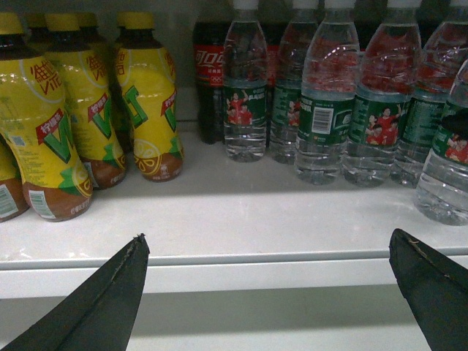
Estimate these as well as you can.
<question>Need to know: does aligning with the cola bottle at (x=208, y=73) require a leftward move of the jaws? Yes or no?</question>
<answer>Yes</answer>
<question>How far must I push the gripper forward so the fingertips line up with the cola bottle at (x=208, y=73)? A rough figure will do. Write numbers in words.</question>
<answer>Three hundred eighty-four millimetres</answer>
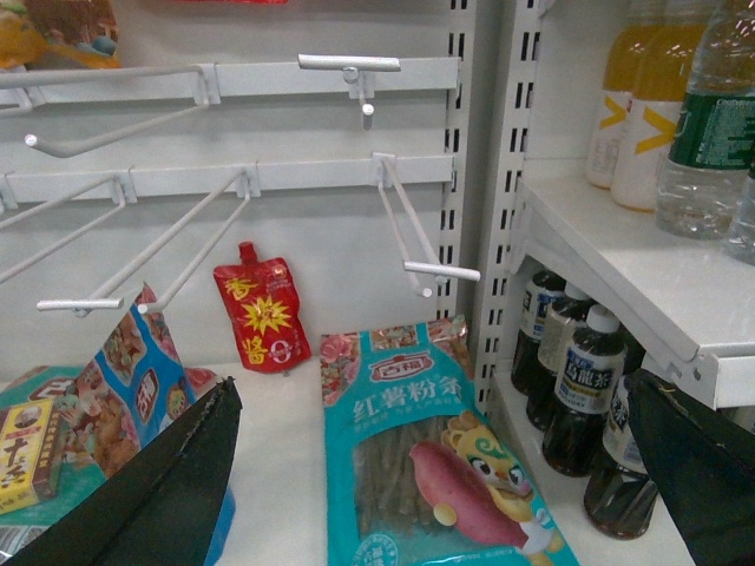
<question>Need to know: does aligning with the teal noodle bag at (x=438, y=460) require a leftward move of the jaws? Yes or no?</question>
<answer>No</answer>
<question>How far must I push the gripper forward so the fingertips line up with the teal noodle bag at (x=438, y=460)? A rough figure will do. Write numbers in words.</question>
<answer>Two hundred twenty-six millimetres</answer>
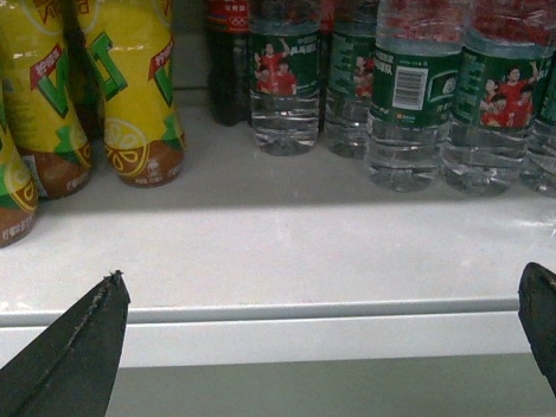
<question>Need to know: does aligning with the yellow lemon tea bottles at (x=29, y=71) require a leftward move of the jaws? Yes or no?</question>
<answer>Yes</answer>
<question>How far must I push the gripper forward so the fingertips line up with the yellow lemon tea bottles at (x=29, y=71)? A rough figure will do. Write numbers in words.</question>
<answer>Two hundred forty-seven millimetres</answer>
